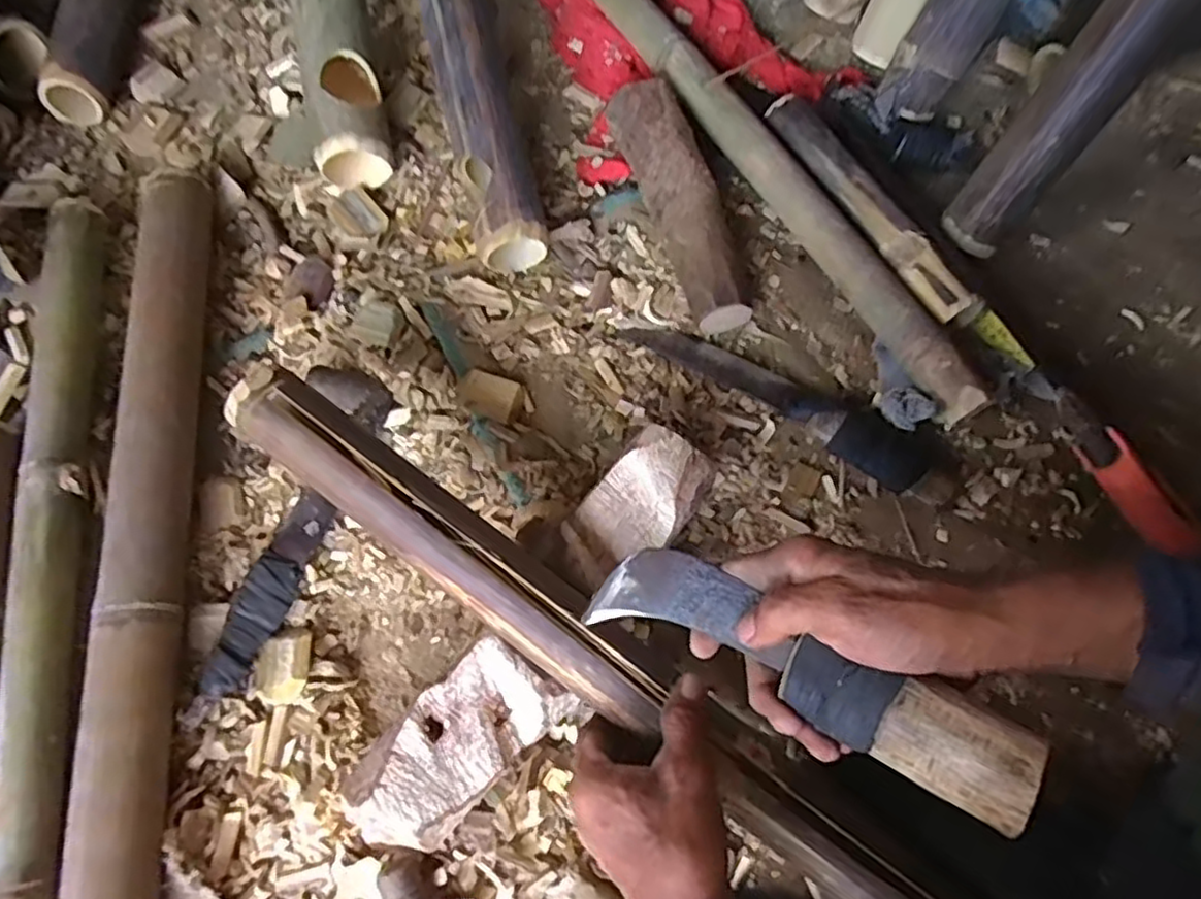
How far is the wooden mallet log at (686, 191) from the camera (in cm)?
65.5
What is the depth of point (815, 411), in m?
0.593
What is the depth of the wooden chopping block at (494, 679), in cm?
50.7
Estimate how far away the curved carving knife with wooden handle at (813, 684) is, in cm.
36.9
